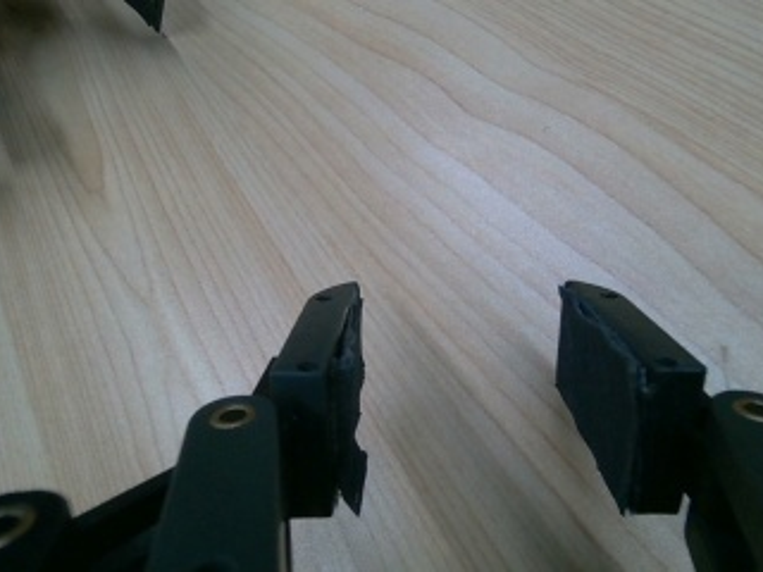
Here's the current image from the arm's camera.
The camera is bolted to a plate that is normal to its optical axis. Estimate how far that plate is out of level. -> About 31 degrees.
